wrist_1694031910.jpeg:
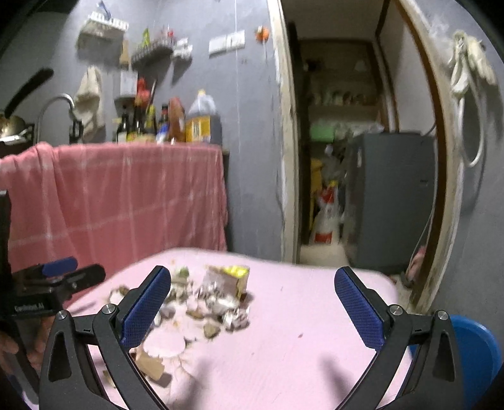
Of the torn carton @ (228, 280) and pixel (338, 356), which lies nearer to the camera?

Pixel (338, 356).

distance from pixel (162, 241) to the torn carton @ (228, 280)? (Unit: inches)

11.0 in.

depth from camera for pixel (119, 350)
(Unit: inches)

1.5 in.

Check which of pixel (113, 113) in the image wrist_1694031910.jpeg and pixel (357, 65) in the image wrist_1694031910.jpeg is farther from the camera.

Pixel (357, 65) in the image wrist_1694031910.jpeg.

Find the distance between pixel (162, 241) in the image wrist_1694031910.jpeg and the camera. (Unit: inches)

17.5 in.

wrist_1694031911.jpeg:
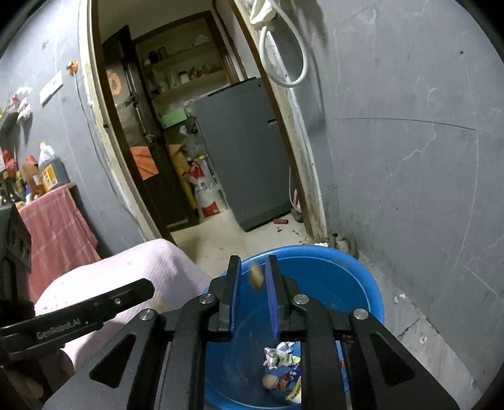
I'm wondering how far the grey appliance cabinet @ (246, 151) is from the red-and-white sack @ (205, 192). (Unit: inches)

27.5 in.

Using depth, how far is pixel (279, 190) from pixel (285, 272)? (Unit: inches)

35.1 in.

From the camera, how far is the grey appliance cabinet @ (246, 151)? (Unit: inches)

42.2 in.

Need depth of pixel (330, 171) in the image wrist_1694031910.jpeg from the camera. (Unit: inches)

62.2 in.

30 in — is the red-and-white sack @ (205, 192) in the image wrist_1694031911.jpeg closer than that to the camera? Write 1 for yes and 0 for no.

0

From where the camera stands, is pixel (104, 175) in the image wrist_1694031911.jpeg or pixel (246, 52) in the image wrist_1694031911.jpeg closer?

Pixel (104, 175) in the image wrist_1694031911.jpeg.

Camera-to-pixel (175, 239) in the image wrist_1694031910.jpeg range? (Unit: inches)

19.1 in.

